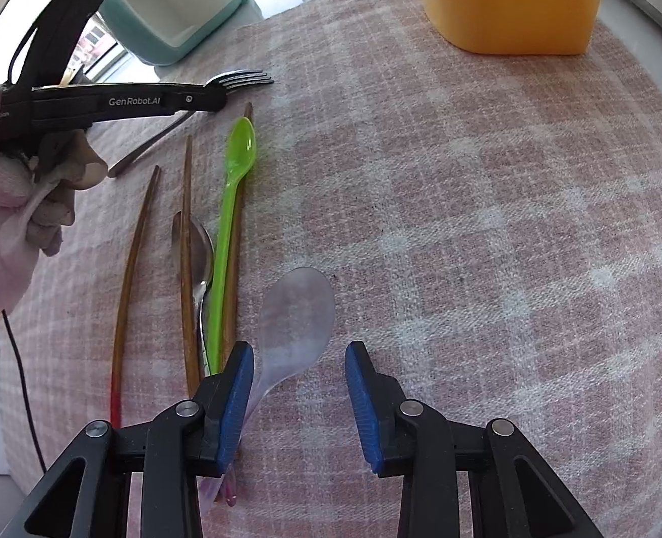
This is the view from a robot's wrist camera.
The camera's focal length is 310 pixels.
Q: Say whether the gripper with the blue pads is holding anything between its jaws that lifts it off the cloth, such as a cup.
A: No, it isn't holding a cup.
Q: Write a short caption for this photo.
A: A gripper reaches over spoons, chopsticks and a fork laid out on a checked cloth.
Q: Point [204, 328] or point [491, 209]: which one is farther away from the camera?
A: point [204, 328]
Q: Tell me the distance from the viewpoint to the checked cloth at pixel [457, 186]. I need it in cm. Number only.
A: 13.2
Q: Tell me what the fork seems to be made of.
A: The fork seems to be made of shiny metal.
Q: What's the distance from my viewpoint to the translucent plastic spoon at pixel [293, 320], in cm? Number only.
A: 14.0
